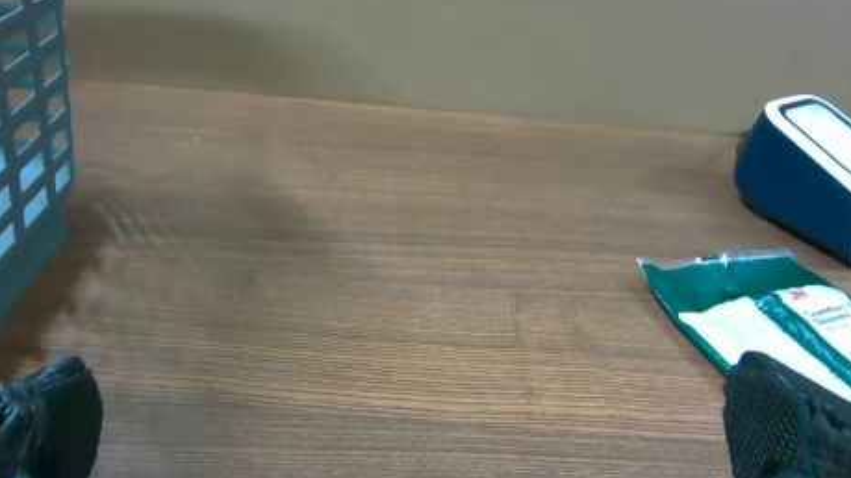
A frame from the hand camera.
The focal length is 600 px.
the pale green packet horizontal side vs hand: right
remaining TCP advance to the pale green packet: 235 mm
